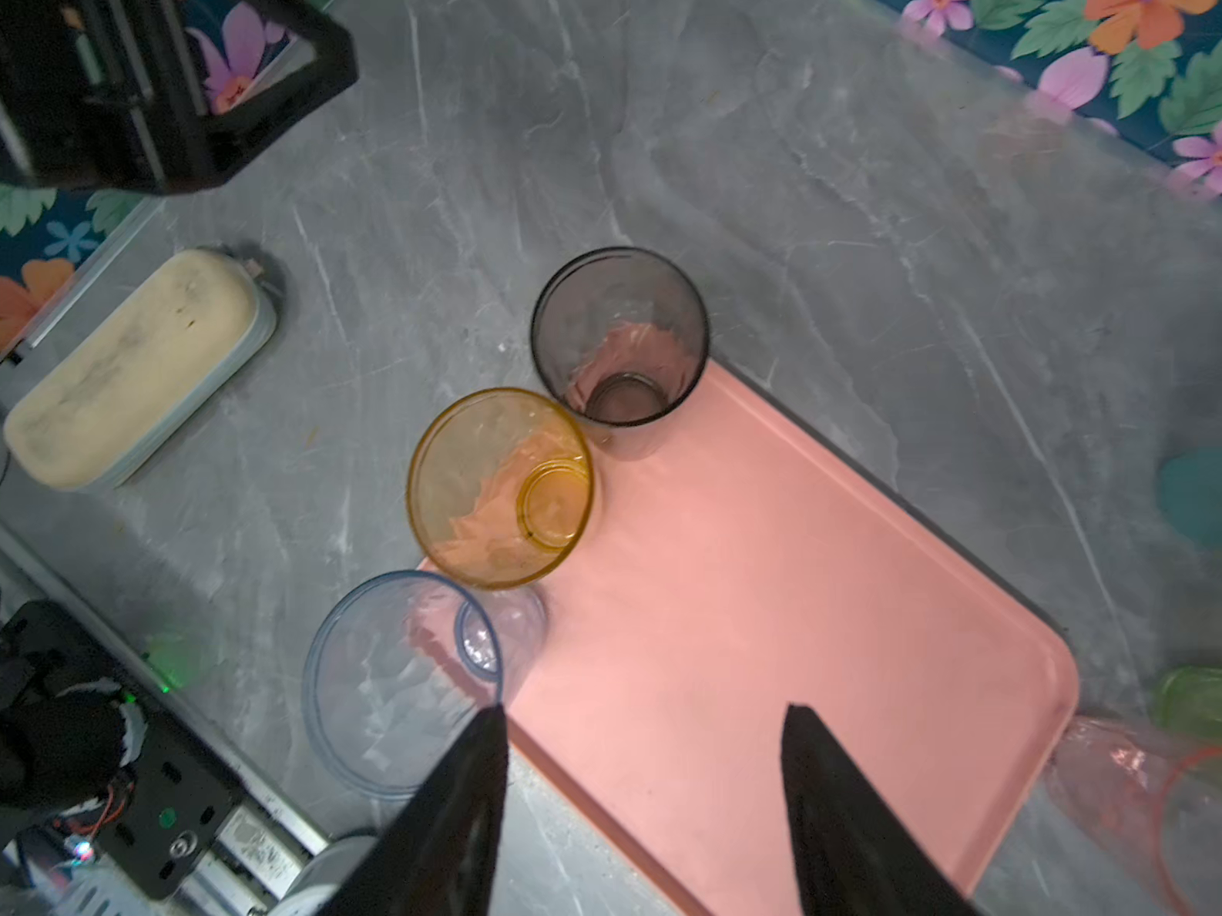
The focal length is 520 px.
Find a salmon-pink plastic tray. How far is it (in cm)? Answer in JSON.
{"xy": [753, 586], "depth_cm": 35.0}
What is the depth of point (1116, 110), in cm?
40.7
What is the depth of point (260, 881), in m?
0.327
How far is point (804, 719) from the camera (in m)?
0.084
